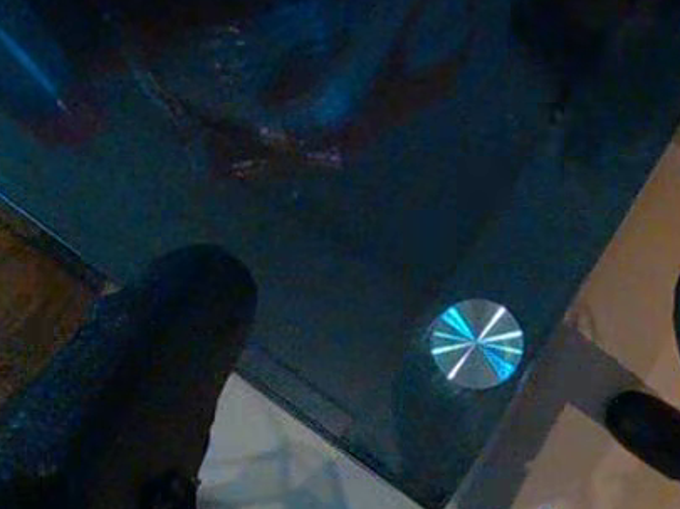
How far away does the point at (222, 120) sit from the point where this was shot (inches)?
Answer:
10.0 in.
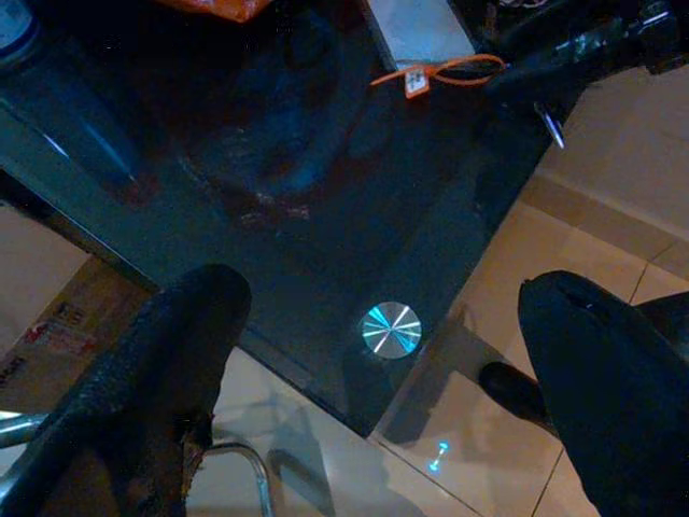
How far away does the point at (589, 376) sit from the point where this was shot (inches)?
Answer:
2.9 in.
